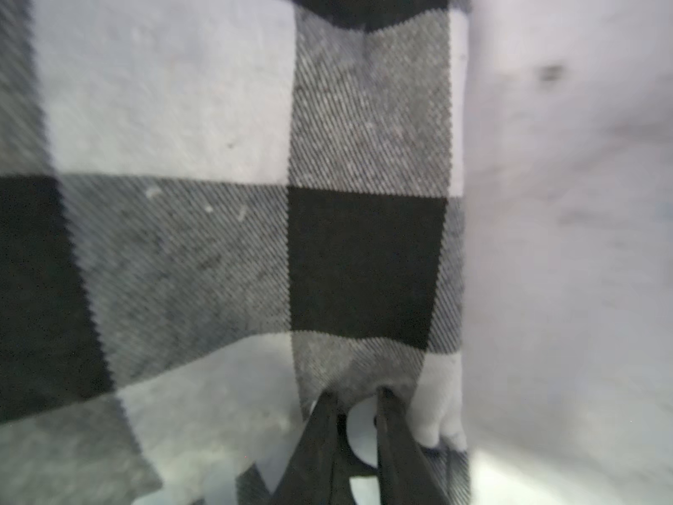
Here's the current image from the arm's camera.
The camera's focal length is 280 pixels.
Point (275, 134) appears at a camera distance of 7.0 cm.
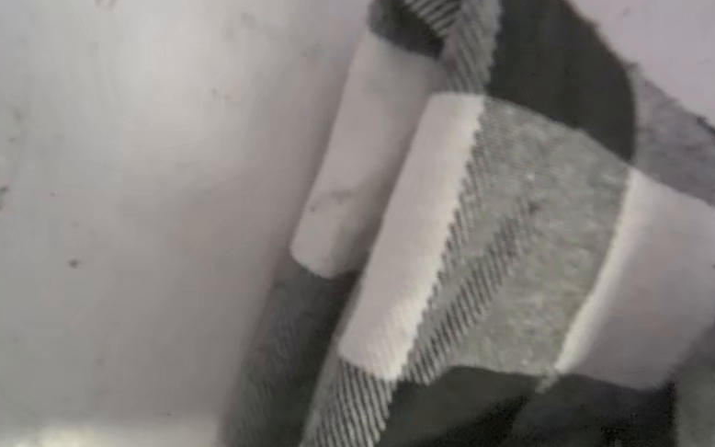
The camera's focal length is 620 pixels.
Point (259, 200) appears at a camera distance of 10.8 cm.
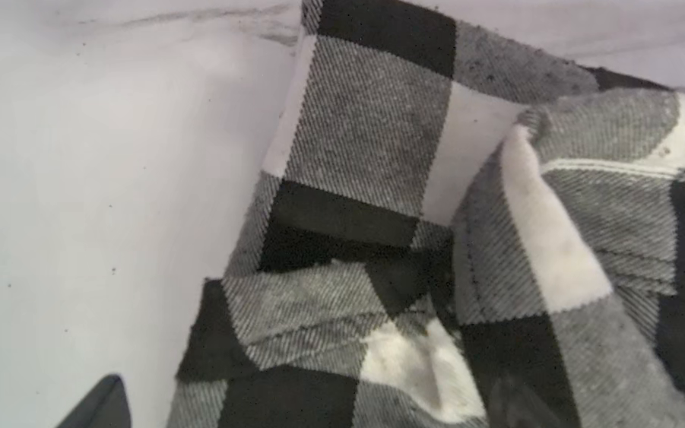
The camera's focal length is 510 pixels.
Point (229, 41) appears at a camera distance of 16.1 cm.
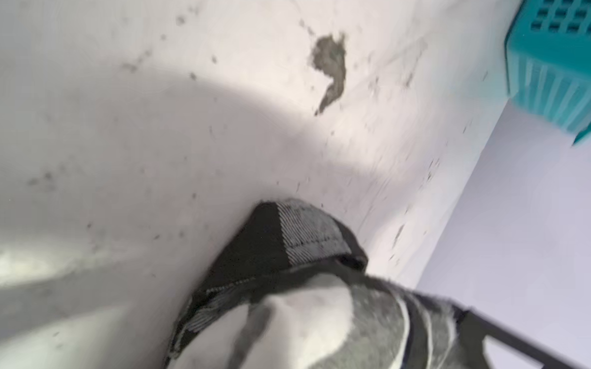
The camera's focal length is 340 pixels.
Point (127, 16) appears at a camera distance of 6.5 cm.
